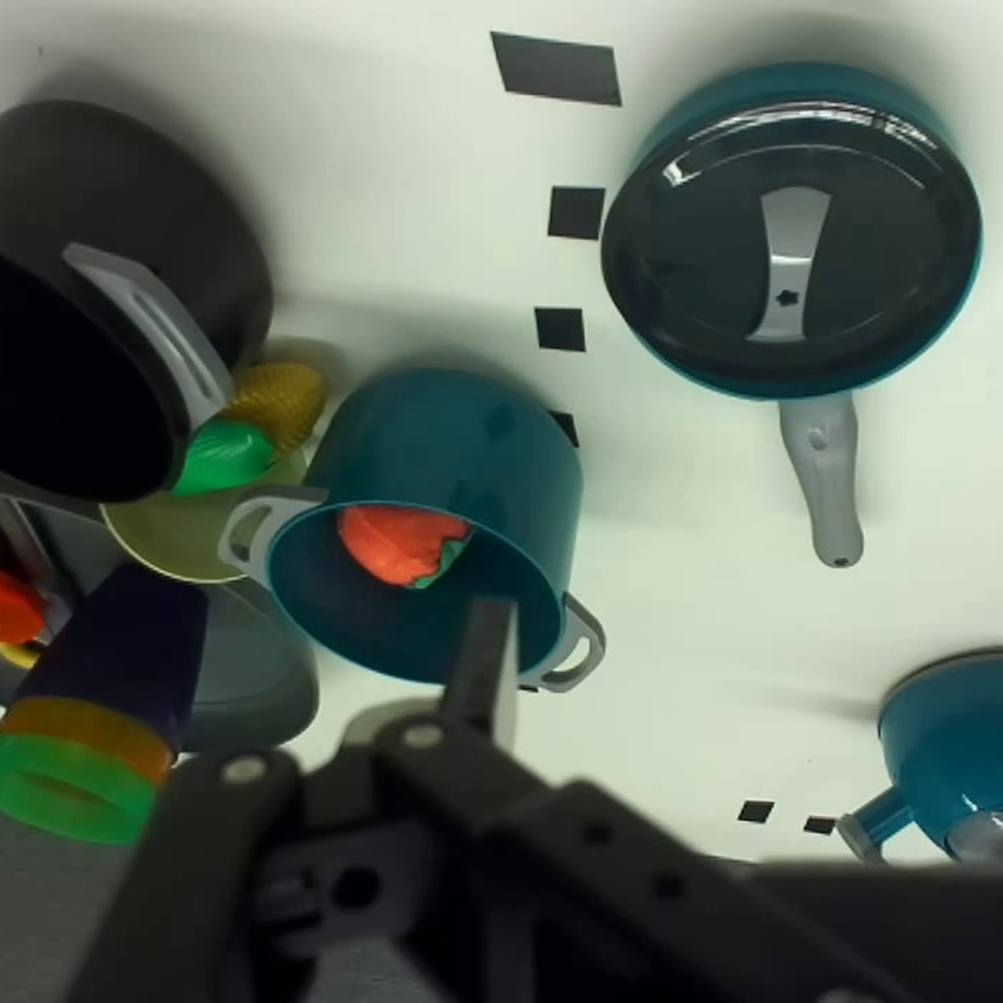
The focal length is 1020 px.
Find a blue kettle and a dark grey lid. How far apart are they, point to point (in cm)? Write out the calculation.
Blue kettle: at (975, 739), depth: about 46.8 cm
Dark grey lid: at (702, 280), depth: about 33.0 cm
Gap across the image: about 22.8 cm
Depth gap = 46.8 - 33.0 = 13.8 cm
Distance = sqrt(gap across the image^2 + depth gap^2) = sqrt(22.8^2 + 13.8^2) = 26.7 cm
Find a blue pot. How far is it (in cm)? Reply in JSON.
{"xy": [474, 453], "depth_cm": 36.6}
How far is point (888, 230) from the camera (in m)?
0.309
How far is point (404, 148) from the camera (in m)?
0.337
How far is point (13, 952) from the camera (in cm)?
94.1
